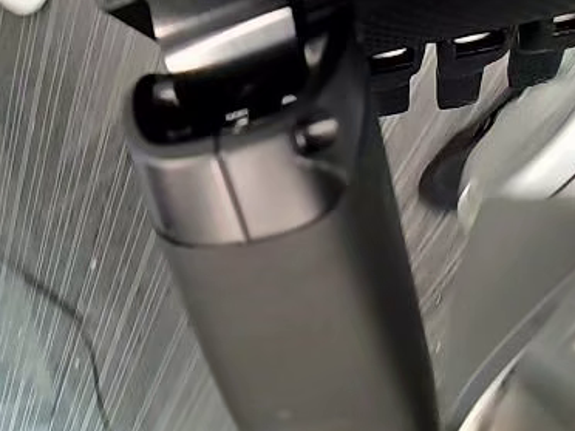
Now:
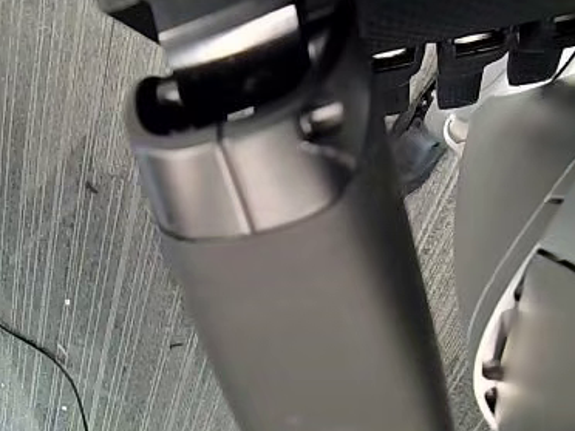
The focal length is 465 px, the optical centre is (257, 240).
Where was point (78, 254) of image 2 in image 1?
[110, 219]
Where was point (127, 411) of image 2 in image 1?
[138, 376]
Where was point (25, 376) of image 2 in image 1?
[42, 327]
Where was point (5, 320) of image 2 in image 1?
[30, 271]
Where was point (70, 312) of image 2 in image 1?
[94, 274]
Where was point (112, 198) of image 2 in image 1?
hidden
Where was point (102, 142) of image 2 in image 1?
hidden
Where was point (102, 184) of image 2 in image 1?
hidden
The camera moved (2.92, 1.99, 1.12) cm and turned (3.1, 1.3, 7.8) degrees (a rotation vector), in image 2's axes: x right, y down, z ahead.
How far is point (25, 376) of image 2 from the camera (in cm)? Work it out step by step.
In image 1: (42, 327)
Lens distortion: small
With the camera's turn undone = (42, 327) rotated by (-3.1, -1.3, -7.8) degrees = (42, 384)
Shift in x = 42 - 25 = 17 px
Pixels from centre = 42 - 257 = -215 px
Depth = (focal length × move right - pixels from centre × move ahead) / shift = (465 × 2.92 - (-215) × 1.12) / 17 = (1357.8 - (-240.8)) / 17 = 1598.6 / 17 = 94.0 cm
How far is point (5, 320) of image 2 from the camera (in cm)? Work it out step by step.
In image 1: (30, 271)
Lens distortion: small
With the camera's turn undone = (30, 271) rotated by (-3.1, -1.3, -7.8) degrees = (23, 329)
Shift in x = 23 - 5 = 18 px
Pixels from centre = 23 - 257 = -234 px
Depth = (focal length × move right - pixels from centre × move ahead) / shift = (465 × 2.92 - (-234) × 1.12) / 18 = (1357.8 - (-262.08)) / 18 = 1619.88 / 18 = 90.0 cm
